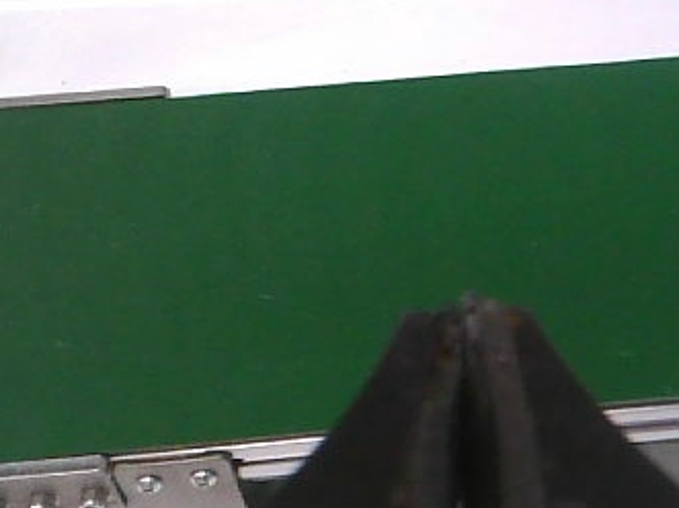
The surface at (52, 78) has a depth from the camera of 20.2 inches.
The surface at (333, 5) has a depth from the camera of 20.8 inches.
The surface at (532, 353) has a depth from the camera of 4.0 inches.
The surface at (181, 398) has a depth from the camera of 12.4 inches.
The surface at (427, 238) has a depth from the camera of 13.5 inches.
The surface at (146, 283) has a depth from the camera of 13.6 inches.
